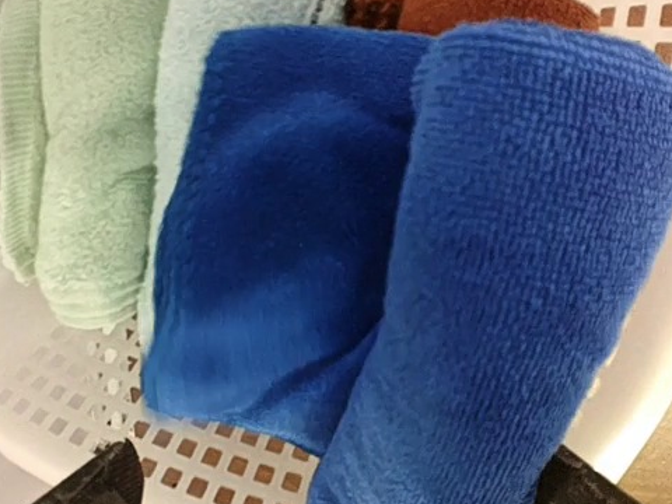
If a hand at the photo's centre retreats from the mint-green towel at (102, 6), does it go right or left? Answer: right
For the longest reach from an image edge to the mint-green towel at (102, 6), should the arm enter from the right or left edge? Answer: right
Which way, right or left, should the blue towel at (553, 136) be pushed, as seen from the camera, to bring it to the middle of the picture? Answer: left
